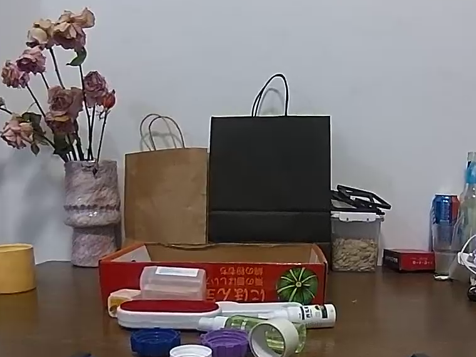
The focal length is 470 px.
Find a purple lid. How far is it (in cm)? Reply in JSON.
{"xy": [225, 345], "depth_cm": 46.0}
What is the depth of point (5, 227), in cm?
114.1
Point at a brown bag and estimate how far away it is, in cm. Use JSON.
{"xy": [166, 196], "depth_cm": 102.1}
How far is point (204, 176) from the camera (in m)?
1.004
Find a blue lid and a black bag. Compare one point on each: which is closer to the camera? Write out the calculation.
Blue lid: pixel (155, 342), depth ≈ 46.5 cm
Black bag: pixel (269, 181), depth ≈ 95.1 cm
Comparison: 46.5 < 95.1
Answer: blue lid
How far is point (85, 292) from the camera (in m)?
0.765
